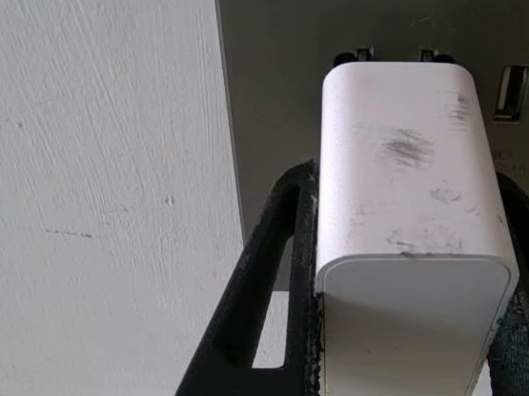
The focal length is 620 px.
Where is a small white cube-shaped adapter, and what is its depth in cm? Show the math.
Location: (416, 256)
Edges: (317, 241), (511, 241)
Size in pixels = 511 - 317 = 194 px
True size: about 3.0 cm
Distance from the camera = focal length * true size / size in pixels = 620 * 3.0 / 194 = 9.6 cm
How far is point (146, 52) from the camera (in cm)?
14.7
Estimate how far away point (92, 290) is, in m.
0.200
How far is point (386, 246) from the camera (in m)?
0.093
